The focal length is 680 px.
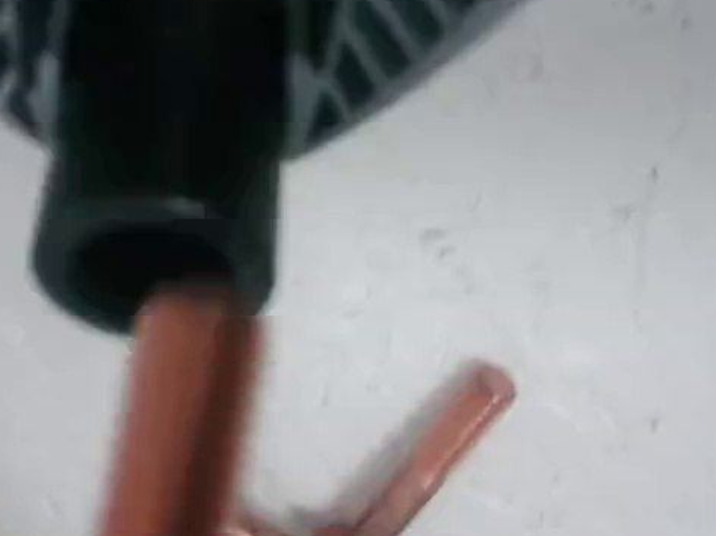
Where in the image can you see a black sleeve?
[169, 148]

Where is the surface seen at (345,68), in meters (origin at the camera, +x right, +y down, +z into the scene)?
(-0.001, -0.022, 0.074)

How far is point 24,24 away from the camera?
0.227 feet

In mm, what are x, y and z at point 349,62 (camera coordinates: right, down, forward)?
(-1, -22, 73)

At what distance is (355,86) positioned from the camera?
76 mm

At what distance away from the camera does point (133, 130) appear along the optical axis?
0.068 m

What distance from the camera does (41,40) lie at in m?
0.072

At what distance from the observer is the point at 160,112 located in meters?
0.069

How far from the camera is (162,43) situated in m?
0.071

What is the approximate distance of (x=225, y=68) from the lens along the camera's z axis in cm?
7.3

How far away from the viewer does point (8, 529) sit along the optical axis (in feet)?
0.696
